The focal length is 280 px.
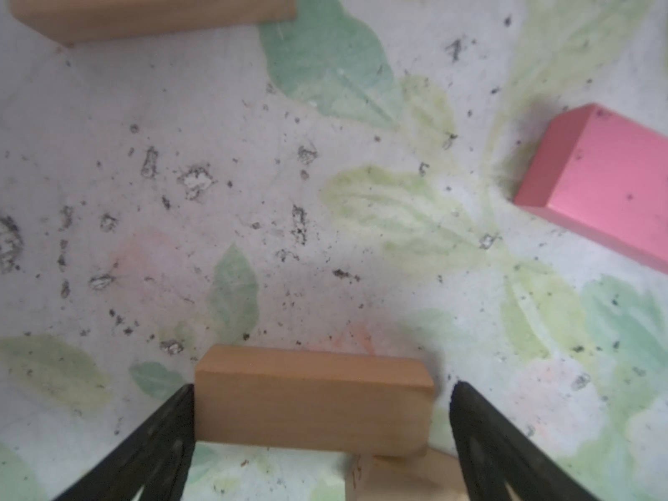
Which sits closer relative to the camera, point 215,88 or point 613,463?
point 215,88

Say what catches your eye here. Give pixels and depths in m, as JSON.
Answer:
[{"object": "tan bar", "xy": [313, 403], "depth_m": 0.091}]

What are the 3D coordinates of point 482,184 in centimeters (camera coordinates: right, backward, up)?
(4.9, -9.4, 2.0)

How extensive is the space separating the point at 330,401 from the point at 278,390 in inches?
0.66

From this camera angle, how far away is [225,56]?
0.282 feet

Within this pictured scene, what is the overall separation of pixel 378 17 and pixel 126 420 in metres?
0.158

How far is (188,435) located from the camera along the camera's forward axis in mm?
89

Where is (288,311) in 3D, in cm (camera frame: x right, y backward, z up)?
(-1.6, -10.0, -2.0)

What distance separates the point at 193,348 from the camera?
0.334 feet

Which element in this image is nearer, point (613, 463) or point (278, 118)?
point (278, 118)

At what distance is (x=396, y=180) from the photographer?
93 mm

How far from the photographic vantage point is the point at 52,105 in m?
0.087

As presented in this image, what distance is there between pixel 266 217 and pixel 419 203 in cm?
5.1

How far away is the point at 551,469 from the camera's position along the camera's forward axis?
0.208 feet

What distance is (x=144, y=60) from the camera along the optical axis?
0.281ft

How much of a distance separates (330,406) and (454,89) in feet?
0.334

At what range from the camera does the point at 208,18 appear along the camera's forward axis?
80 millimetres
